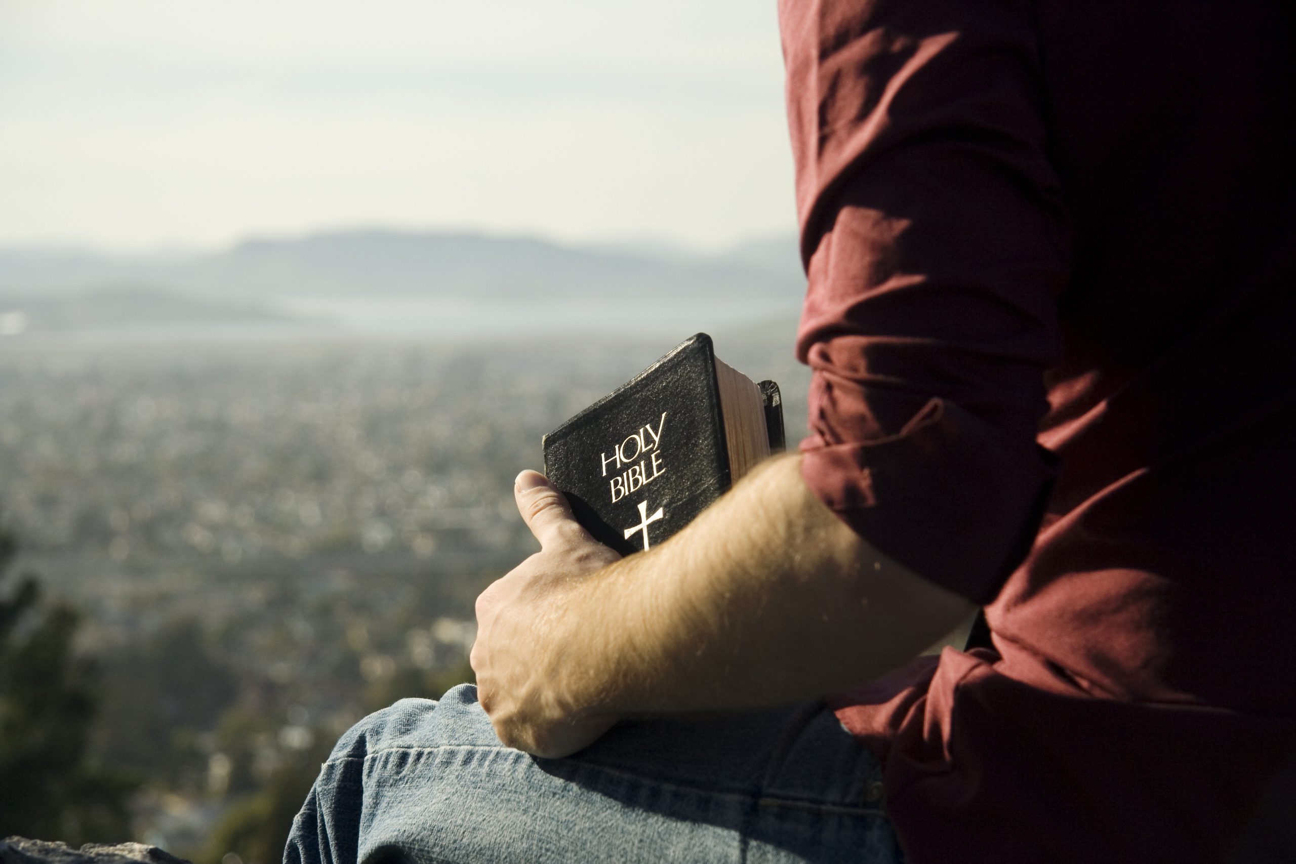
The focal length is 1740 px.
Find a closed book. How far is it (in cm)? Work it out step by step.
Location: (662, 447)
Opposite edges: (572, 504), (771, 382)
Apparent span = √((771 - 572)² + (504 - 382)²) = 233 px
Physical span ≈ 13.5 cm
Depth = focal length × physical span / apparent span = 1740 × 13.5 / 233 = 100.8 cm
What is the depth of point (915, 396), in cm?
78.5
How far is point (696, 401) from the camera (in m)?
0.975
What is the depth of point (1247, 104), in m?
0.782
